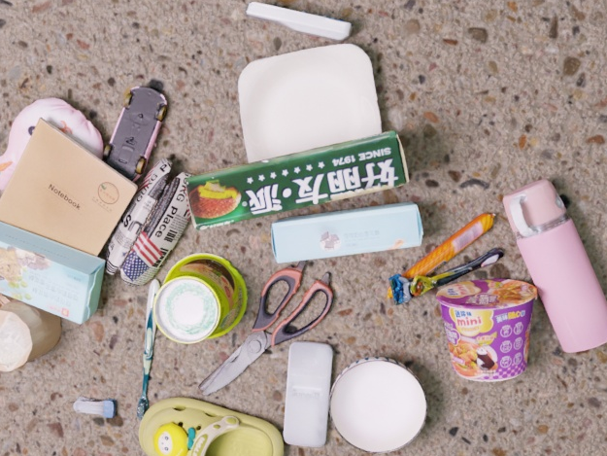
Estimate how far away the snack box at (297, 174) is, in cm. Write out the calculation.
Opposite edges: (189, 206), (405, 157)
Actual span ≈ 25.3 cm
Span in the image = √((405 - 189)² + (206 - 157)²) = 221 px
Focal length ≈ 890 px
Distance from the camera = focal length × actual span / span in the image = 890 × 25.3 / 221 = 101.9 cm
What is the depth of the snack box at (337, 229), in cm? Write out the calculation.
Opposite edges: (271, 242), (422, 223)
Actual span ≈ 18.2 cm
Span in the image = √((422 - 271)² + (242 - 223)²) = 152 px
Distance from the camera = focal length × actual span / span in the image = 890 × 18.2 / 152 = 106.6 cm
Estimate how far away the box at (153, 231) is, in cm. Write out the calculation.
Opposite edges: (186, 173), (120, 278)
Actual span ≈ 15.6 cm
Span in the image = √((186 - 120)² + (278 - 173)²) = 124 px
Distance from the camera = focal length × actual span / span in the image = 890 × 15.6 / 124 = 112.0 cm
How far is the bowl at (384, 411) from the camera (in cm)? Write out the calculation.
Opposite edges: (330, 405), (427, 405)
Actual span ≈ 12.0 cm
Span in the image = 427 - 330 = 97 px
Distance from the camera = focal length × actual span / span in the image = 890 × 12.0 / 97 = 110.1 cm
